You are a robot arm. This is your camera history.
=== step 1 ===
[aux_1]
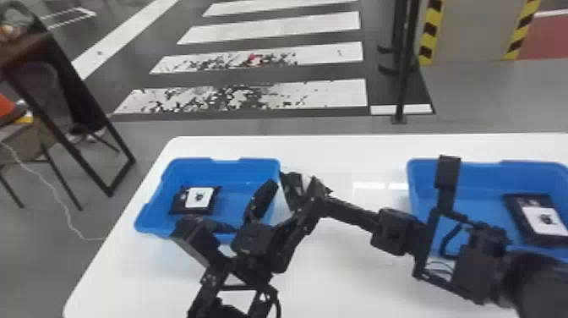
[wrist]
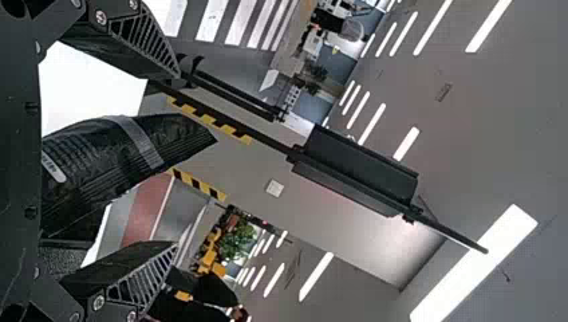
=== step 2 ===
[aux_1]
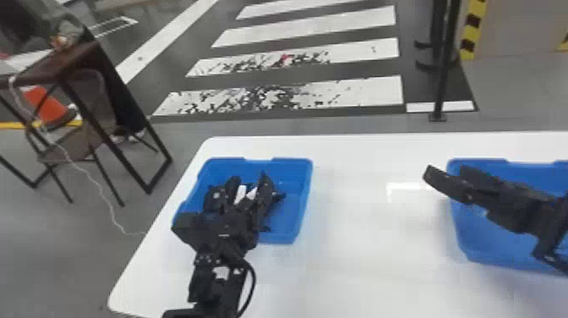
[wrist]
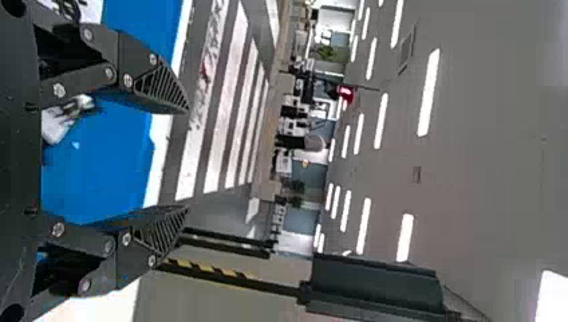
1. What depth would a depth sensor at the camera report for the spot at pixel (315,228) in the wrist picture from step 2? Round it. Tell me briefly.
Approximately 37 ft.
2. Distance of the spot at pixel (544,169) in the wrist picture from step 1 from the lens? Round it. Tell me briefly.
I'd estimate 6 ft.
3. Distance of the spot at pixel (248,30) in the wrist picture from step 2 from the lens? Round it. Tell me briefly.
It's about 13 ft away.
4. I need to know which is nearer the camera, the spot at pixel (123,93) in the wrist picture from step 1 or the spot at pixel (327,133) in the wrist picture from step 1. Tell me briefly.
The spot at pixel (123,93) in the wrist picture from step 1, I think.
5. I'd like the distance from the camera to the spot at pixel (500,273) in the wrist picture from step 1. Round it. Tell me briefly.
Roughly 6 ft.
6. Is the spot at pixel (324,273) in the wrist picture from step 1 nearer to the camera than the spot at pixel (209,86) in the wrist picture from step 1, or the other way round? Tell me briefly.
The spot at pixel (209,86) in the wrist picture from step 1 sits closer.
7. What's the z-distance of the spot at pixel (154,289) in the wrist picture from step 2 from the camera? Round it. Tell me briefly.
The spot at pixel (154,289) in the wrist picture from step 2 sits about 7 ft away.
